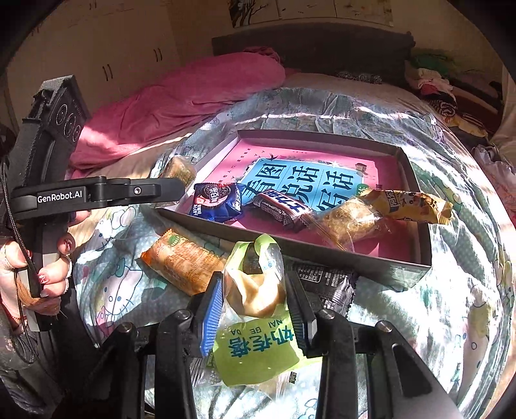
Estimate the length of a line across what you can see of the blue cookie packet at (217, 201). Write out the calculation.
True size ≈ 5.8 cm
Endpoints: (193, 200), (242, 203)
Size in pixels = sqrt((242 - 193)^2 + (203 - 200)^2) = 49 px
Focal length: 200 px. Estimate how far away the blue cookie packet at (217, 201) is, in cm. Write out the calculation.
Distance = focal length * true size / size in pixels = 200 * 5.8 / 49 = 23.7 cm
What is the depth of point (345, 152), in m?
0.290
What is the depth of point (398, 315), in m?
0.120
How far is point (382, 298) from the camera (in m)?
0.133
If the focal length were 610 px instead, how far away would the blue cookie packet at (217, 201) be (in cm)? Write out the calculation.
Distance = focal length * true size / size in pixels = 610 * 5.8 / 49 = 72.2 cm
